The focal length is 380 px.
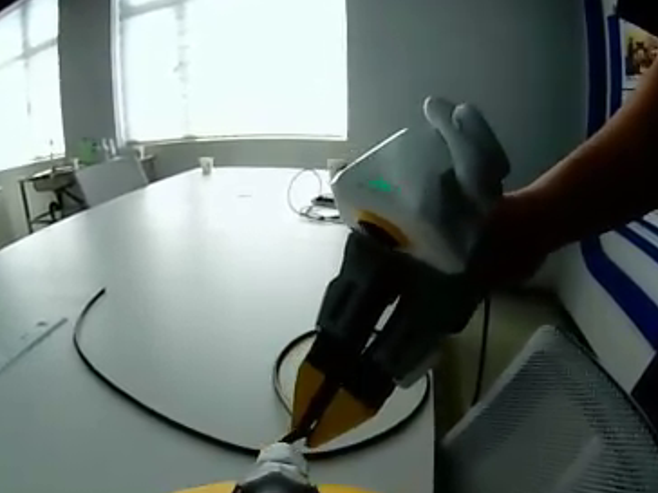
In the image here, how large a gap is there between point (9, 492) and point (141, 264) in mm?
573

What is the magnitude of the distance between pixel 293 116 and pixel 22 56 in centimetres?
292.3

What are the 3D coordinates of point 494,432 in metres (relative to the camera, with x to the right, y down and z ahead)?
(0.150, 0.153, 0.284)

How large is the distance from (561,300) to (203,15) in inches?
124.35

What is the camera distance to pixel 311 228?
0.988 meters

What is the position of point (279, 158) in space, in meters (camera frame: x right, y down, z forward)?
(-0.318, -0.600, 2.515)

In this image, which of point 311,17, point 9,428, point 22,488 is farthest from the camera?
point 311,17

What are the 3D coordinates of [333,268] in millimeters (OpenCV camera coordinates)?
(9, 42, 743)

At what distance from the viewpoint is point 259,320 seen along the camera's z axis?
547 millimetres

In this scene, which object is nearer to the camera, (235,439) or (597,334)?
(235,439)

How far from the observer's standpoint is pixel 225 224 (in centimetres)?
101.0

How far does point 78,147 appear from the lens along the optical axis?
269.6 centimetres

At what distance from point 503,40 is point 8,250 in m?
2.662

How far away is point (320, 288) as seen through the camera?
65.9 cm

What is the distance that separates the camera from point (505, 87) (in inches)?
80.31

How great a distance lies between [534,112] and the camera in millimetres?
2040

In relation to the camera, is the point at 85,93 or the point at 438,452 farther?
the point at 85,93

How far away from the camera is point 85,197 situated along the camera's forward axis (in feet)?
4.367

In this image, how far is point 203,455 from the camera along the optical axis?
302mm

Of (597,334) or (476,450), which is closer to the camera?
(476,450)

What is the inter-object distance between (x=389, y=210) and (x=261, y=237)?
0.765m

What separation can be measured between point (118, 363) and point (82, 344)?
0.302 feet

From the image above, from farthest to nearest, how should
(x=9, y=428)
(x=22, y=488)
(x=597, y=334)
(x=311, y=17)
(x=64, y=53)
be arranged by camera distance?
(x=64, y=53) > (x=311, y=17) > (x=597, y=334) > (x=9, y=428) > (x=22, y=488)
